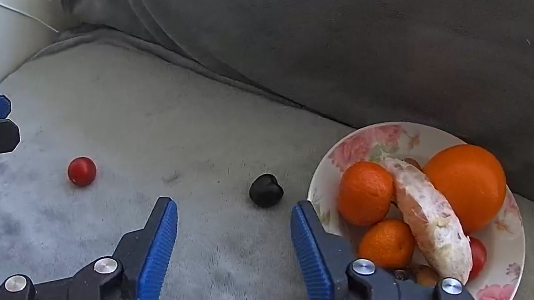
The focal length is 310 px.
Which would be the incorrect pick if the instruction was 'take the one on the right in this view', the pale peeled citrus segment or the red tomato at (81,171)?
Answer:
The red tomato.
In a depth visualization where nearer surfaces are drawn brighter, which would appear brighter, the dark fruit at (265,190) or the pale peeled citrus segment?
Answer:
The pale peeled citrus segment.
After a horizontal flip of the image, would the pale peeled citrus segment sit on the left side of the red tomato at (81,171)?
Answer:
Yes.
